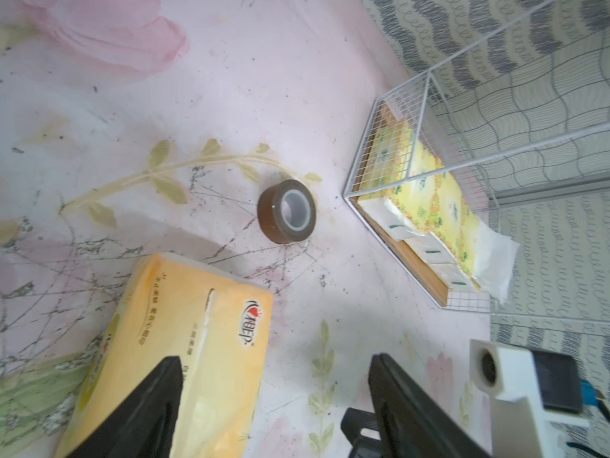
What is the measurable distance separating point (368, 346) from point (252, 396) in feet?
0.687

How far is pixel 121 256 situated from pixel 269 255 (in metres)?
0.126

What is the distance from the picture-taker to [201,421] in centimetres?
14.3

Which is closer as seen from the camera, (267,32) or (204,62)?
(204,62)

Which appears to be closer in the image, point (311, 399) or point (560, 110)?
point (311, 399)

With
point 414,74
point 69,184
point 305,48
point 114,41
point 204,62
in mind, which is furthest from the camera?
point 414,74

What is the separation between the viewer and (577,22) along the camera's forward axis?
0.454 meters

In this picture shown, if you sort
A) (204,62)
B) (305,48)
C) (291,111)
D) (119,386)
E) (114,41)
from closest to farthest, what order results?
(119,386)
(114,41)
(204,62)
(291,111)
(305,48)

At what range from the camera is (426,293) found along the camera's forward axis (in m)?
0.468

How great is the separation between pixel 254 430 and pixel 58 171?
0.238 meters

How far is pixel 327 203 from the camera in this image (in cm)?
32.2

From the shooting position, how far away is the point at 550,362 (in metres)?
0.180

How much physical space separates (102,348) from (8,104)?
0.485 ft

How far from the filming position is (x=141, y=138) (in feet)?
0.602

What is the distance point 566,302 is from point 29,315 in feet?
3.046

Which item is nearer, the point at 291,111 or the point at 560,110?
the point at 291,111

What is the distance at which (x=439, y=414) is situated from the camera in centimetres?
7.2

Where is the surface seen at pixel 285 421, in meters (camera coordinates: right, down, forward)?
(-0.020, 0.168, 0.245)

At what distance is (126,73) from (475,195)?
2.596 feet

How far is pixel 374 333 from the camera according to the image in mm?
357

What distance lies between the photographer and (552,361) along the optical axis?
18.0 centimetres

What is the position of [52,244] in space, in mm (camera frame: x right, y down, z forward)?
(-155, 9, 142)

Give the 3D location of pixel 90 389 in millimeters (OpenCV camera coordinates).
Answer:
(-114, 80, 127)
